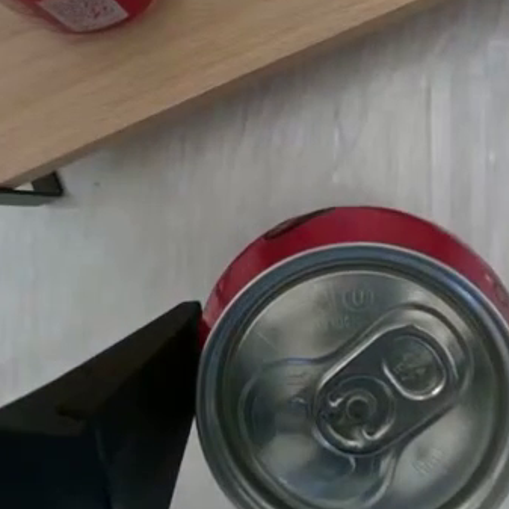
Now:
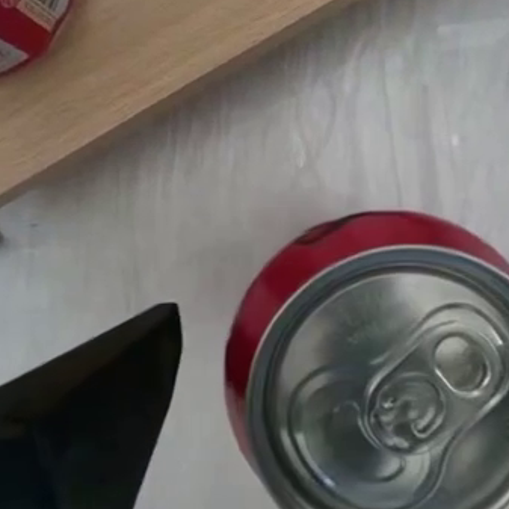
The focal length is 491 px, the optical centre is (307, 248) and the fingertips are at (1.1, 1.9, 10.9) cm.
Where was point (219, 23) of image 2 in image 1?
[315, 3]
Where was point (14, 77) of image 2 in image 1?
[108, 35]
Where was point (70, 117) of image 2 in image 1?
[157, 80]
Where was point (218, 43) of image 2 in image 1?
[312, 22]
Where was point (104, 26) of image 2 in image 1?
out of view
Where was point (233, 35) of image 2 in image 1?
[327, 17]
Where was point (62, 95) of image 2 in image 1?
[153, 57]
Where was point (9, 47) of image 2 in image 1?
[114, 4]
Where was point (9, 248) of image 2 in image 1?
[71, 204]
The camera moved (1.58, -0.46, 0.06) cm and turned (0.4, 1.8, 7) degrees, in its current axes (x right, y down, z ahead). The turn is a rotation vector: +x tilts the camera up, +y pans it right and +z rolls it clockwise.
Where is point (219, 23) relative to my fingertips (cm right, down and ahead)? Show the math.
Match in image 1: (315, 3)
Lens distortion: small
Without the rotation = (315, 3) rotated by (-0.4, -1.8, -7) degrees = (270, 9)
Parallax in x = 270 - 219 = 51 px
Pixels from centre = 270 - 307 = -37 px
Depth = (focal length × move right - pixels from centre × move ahead) / parallax = (491 × 1.58 - (-37) × 0.06) / 51 = (775.78 - (-2.22)) / 51 = 778 / 51 = 15.3 cm
Right of the camera = (x - centre x) × depth / focal length = (219 - 307) × 15.3 / 491 = -2.7 cm
Down from the camera = (y - centre y) × depth / focal length = (23 - 248) × 15.3 / 491 = -7.0 cm
Offset = (right, down, depth) - fingertips = (-2.7, -7.0, 15.3) - (1.1, 1.9, 10.9) = (-3.8, -8.9, 4.4) cm
If I closed now, would that point be between the fingertips? no
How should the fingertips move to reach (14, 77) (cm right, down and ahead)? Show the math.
Match in image 1: (108, 35)
Lens distortion: small
Without the rotation = (108, 35) rotated by (-0.4, -1.8, -7) degrees = (66, 63)
Parallax in x = 66 - 14 = 52 px
Pixels from centre = 66 - 307 = -241 px
Depth = (focal length × move right - pixels from centre × move ahead) / parallax = (491 × 1.58 - (-241) × 0.06) / 52 = (775.78 - (-14.46)) / 52 = 790.24 / 52 = 15.2 cm
Right of the camera = (x - centre x) × depth / focal length = (14 - 307) × 15.2 / 491 = -9.1 cm
Down from the camera = (y - centre y) × depth / focal length = (77 - 248) × 15.2 / 491 = -5.3 cm
Offset = (right, down, depth) - fingertips = (-9.1, -5.3, 15.2) - (1.1, 1.9, 10.9) = (-10.2, -7.2, 4.3) cm
If I closed now, would that point be between the fingertips? no
